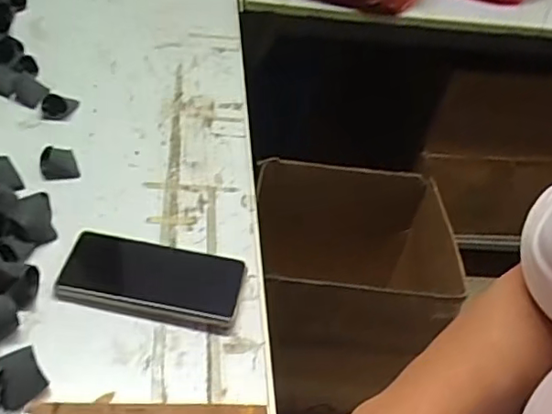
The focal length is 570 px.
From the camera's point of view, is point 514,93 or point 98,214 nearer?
point 98,214

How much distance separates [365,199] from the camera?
1.254m

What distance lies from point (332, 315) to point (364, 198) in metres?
0.319

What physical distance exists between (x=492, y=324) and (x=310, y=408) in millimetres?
946

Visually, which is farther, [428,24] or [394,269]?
[394,269]

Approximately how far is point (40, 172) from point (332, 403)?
2.793 feet

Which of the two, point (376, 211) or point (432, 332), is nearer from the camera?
point (432, 332)

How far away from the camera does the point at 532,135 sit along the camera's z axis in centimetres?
134.2

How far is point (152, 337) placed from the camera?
0.486m

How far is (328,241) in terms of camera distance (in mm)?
1287

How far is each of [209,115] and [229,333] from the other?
0.337 metres

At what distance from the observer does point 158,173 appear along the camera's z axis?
647 mm

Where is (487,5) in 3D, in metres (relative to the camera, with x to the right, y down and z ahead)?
(0.407, -0.389, 1.136)

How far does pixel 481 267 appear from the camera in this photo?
155.2 cm

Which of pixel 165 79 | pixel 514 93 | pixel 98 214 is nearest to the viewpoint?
pixel 98 214

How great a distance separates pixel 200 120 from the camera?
29.10 inches

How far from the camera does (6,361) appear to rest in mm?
432

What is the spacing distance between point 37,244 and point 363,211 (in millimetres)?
850

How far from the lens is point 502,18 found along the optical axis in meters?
1.131

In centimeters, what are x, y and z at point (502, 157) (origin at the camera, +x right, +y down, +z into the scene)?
(52.4, -11.4, 137.2)

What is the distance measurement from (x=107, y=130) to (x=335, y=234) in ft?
2.304

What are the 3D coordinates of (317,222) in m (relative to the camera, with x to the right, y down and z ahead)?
(0.089, 0.033, 1.255)

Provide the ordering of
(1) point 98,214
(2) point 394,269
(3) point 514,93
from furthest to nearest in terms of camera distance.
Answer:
(2) point 394,269, (3) point 514,93, (1) point 98,214
